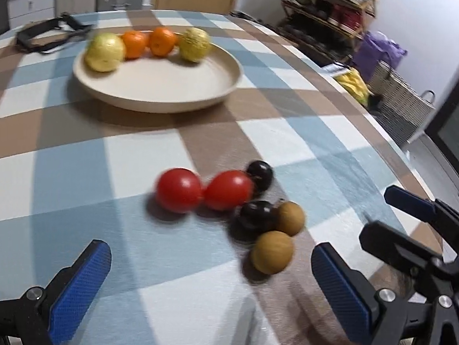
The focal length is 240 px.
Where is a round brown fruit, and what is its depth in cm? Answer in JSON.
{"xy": [272, 253], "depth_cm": 13.4}
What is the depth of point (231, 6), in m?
2.17
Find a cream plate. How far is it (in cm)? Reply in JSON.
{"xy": [144, 84], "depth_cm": 25.0}
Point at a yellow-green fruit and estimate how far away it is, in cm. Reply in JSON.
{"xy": [104, 54], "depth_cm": 22.4}
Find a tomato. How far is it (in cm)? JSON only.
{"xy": [179, 187], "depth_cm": 14.7}
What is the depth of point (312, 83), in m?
0.37
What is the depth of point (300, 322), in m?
0.13
